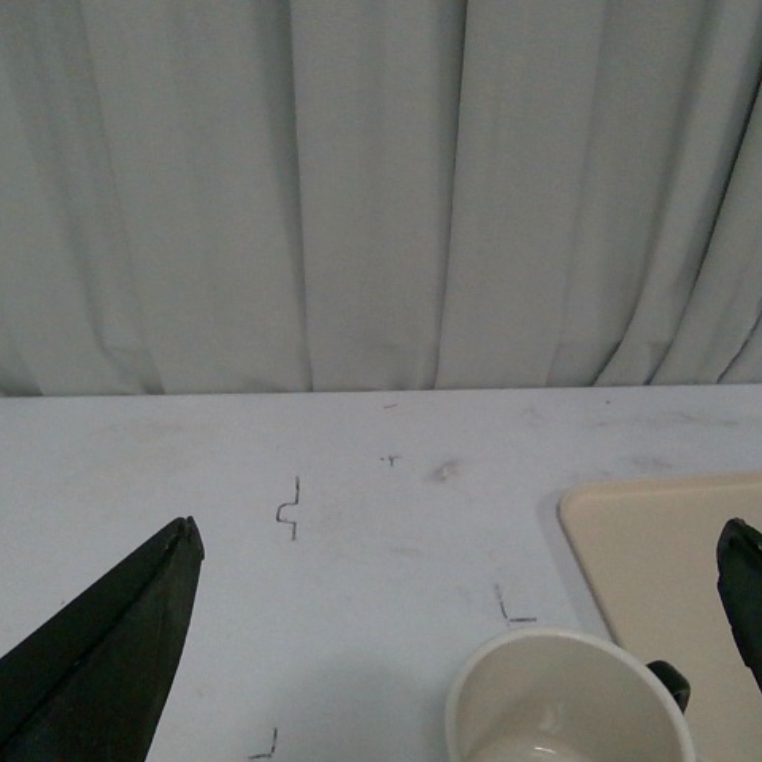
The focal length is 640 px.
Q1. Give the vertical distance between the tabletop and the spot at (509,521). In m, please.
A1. about 0.000 metres

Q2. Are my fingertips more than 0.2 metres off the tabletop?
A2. yes

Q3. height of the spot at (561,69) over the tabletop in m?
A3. about 0.291 metres

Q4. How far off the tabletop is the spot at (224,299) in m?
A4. about 0.111 metres

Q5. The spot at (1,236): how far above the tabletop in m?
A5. about 0.174 metres

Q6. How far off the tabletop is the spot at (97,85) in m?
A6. about 0.282 metres

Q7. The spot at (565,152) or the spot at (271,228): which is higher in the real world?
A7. the spot at (565,152)

